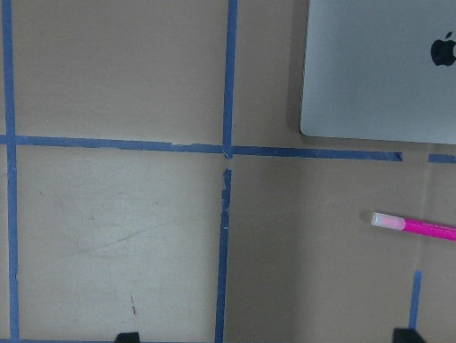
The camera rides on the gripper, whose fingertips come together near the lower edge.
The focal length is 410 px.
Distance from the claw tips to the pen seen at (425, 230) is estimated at 39.0 cm.
